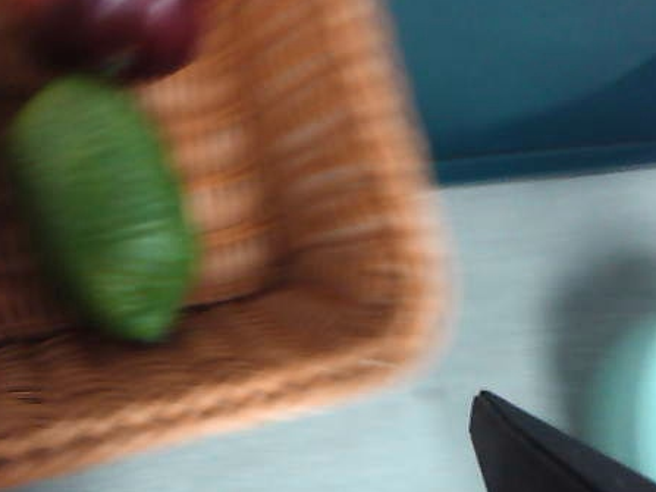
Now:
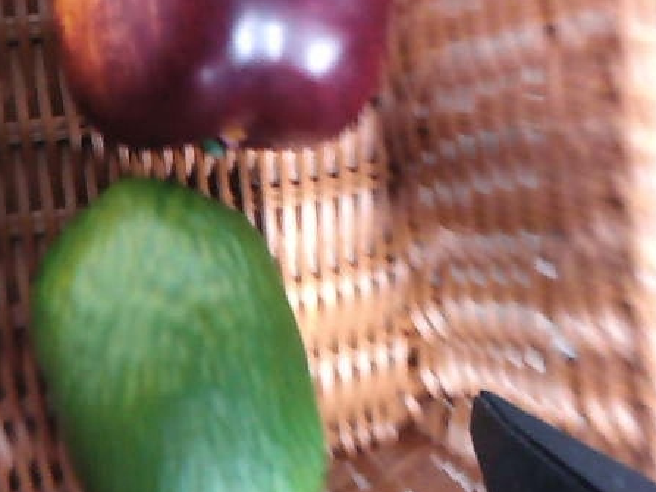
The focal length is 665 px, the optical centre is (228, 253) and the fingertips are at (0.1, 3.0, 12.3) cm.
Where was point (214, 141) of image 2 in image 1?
[106, 63]
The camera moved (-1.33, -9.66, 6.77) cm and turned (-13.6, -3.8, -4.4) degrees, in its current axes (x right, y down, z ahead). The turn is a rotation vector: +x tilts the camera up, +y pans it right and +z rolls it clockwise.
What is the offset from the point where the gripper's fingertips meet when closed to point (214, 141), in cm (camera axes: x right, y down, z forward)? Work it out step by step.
Match in image 1: (106, 63)
Lens distortion: small
Without the rotation = (106, 63) rotated by (13.6, 3.8, 4.4) degrees = (164, -129)
Parallax in y = -129 - 141 = -270 px
Pixels from centre = -129 - 253 = -382 px
Depth = (focal length * move down - pixels from centre * move ahead) / parallax = (665 * (-9.66) - (-382) * 6.77) / (-270) = (-6423.9 - (-2586.14)) / (-270) = -3837.76 / (-270) = 14.2 cm
Right of the camera = (x - centre x) * depth / focal length = (214 - 228) * 14.2 / 665 = -0.3 cm
Down from the camera = (y - centre y) * depth / focal length = (141 - 253) * 14.2 / 665 = -2.4 cm
Offset = (right, down, depth) - fingertips = (-0.3, -2.4, 14.2) - (0.1, 3.0, 12.3) = (-0.4, -5.4, 1.9) cm
If I closed now, would that point be between the fingertips? no
